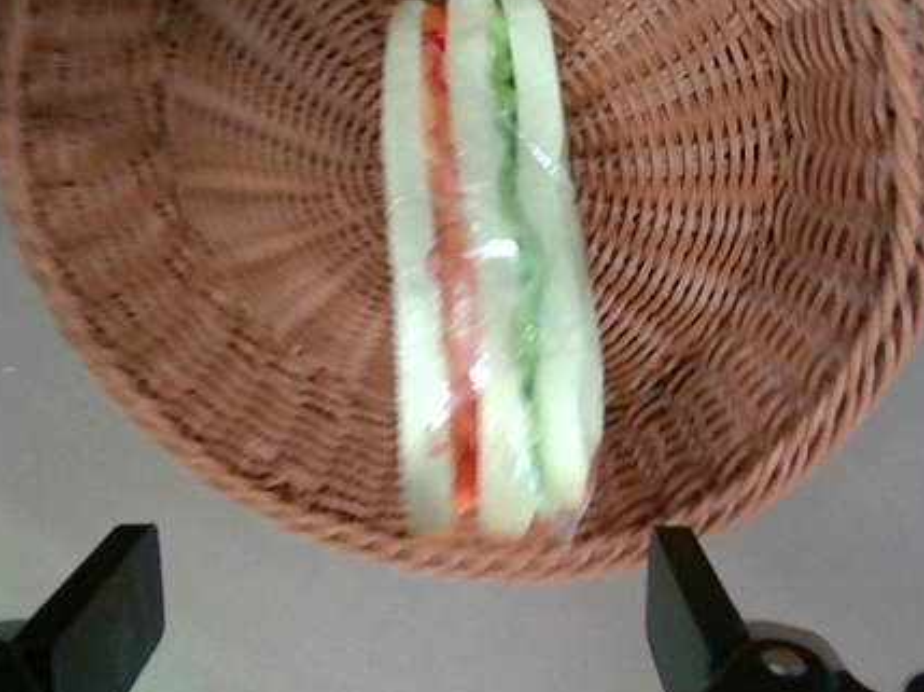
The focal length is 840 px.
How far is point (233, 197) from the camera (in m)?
0.309
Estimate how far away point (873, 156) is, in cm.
22.8
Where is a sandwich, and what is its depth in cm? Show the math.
Pixel: (490, 326)
Endpoints: (390, 267), (585, 256)
Size in the image = sqrt((585 - 390)^2 + (267 - 256)^2) = 195 px
Physical size ≈ 5.2 cm
Depth = focal length * physical size / size in the image = 840 * 5.2 / 195 = 22.4 cm
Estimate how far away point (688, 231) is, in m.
0.279
